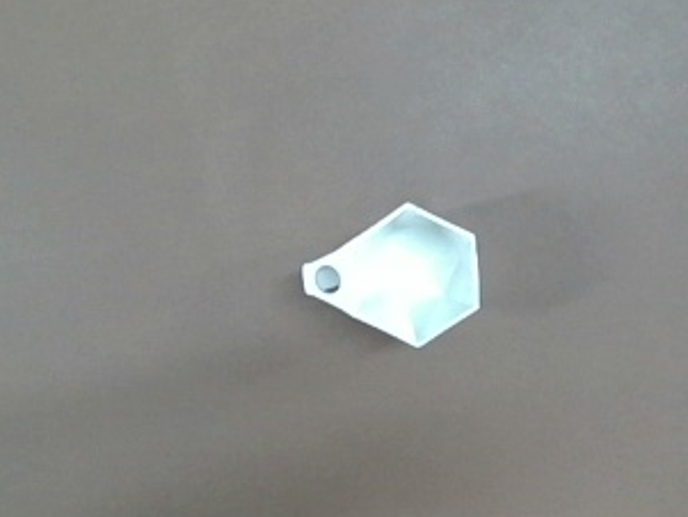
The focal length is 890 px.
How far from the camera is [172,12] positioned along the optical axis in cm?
62.8

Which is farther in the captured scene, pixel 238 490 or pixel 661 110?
pixel 238 490

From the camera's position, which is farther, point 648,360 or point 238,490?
point 238,490

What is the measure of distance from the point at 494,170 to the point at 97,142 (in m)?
0.278

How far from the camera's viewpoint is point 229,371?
0.650m

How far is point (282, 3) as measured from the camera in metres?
0.619

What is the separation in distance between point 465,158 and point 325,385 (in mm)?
190

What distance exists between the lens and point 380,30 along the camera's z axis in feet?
2.010

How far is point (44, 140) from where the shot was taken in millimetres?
649

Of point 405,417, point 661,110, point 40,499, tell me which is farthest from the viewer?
point 40,499

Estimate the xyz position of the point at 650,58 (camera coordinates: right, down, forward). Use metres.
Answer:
(0.207, -0.135, 0.590)

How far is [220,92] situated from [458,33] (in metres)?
0.168

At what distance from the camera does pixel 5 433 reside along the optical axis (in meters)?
0.677

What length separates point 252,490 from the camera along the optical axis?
65.7 centimetres

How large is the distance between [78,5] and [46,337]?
0.233 meters

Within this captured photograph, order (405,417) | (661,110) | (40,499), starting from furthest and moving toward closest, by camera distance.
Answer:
(40,499) > (405,417) > (661,110)

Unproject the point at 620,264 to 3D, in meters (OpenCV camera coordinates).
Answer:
(0.195, 0.004, 0.607)

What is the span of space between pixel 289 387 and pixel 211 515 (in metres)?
0.116

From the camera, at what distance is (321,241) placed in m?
0.634

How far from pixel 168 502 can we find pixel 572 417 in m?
0.307

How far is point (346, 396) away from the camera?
64.1 cm

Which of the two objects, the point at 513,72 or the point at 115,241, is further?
the point at 115,241

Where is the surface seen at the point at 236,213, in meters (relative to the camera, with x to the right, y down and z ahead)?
(-0.074, -0.030, 0.639)
